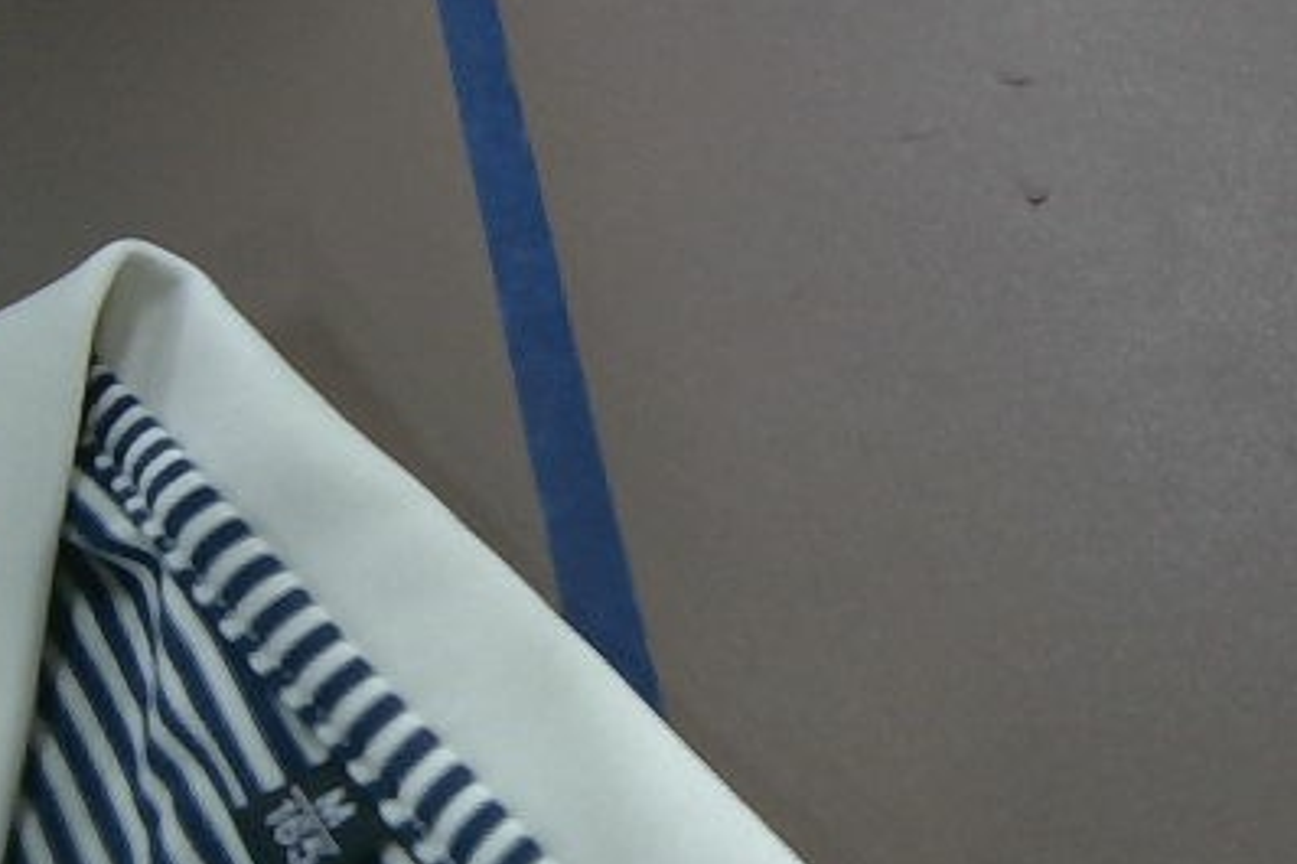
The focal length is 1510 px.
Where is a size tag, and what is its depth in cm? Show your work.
Position in the image: (314, 826)
Edge pixels: (258, 863), (360, 798)
Apparent span = √((360 − 258)² + (863 − 798)²) = 121 px
Actual span ≈ 1.4 cm
Distance = focal length × actual span ÷ apparent span = 1510 × 1.4 ÷ 121 = 17.5 cm
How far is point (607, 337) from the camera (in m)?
0.22
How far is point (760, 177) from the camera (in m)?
0.23
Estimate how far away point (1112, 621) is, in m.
0.18
